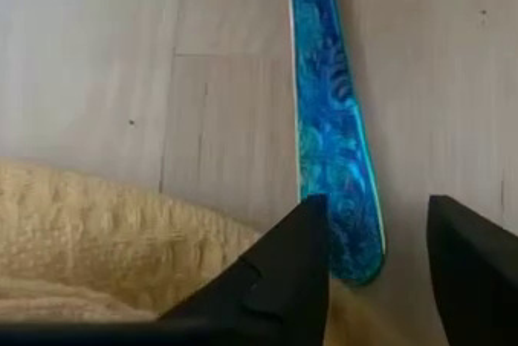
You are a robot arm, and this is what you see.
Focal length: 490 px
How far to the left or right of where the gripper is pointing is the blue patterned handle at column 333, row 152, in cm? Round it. left by 1
